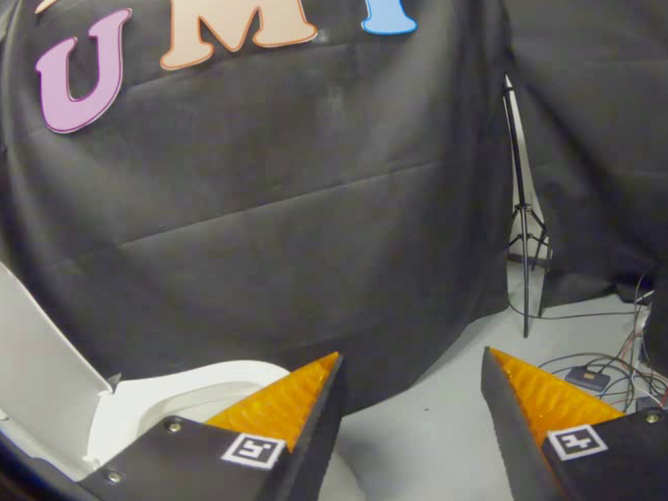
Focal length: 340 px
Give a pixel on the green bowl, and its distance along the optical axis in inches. not found
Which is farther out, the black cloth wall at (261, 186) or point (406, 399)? point (406, 399)
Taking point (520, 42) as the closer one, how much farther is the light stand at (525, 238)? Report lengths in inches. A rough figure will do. about 13 inches
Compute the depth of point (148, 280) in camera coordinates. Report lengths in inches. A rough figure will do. about 28 inches
